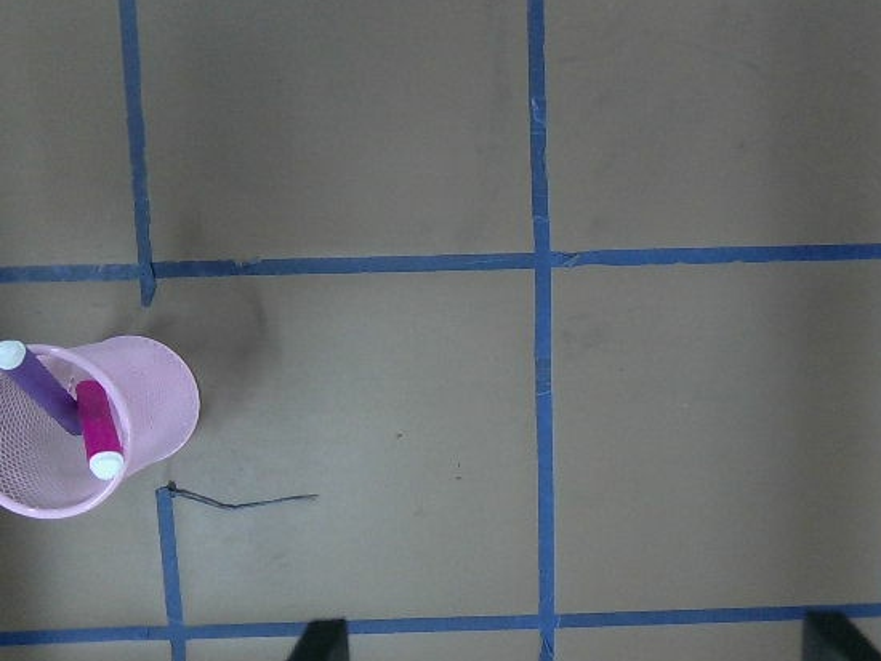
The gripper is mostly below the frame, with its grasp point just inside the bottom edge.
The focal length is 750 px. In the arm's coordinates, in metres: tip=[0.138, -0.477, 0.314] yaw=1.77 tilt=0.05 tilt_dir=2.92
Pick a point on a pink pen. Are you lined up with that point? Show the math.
Pink pen: at (104, 452)
Spot straight below the gripper: (526, 421)
Offset right in the image: about -0.219 m
Offset up in the image: about 0.003 m
Image right, in the arm's axes = (cos(yaw), sin(yaw)) = (cos(1.77), sin(1.77)) = (-0.198, 0.980)
Image up, in the arm's axes = (-sin(yaw), cos(yaw)) = (-0.980, -0.198)
Move = offset right * image right + offset up * image up = -0.219 * (-0.198, 0.980) + 0.003 * (-0.980, -0.198) = (0.040, -0.215) m
New position = tip + move = (0.138, -0.477) + (0.040, -0.215) = (0.178, -0.692) m
Length of the move = sqrt(0.040^2 + (-0.215)^2) = 0.219 m
Lined up (within 0.02 m)? 0.219 >= 0.02, so no
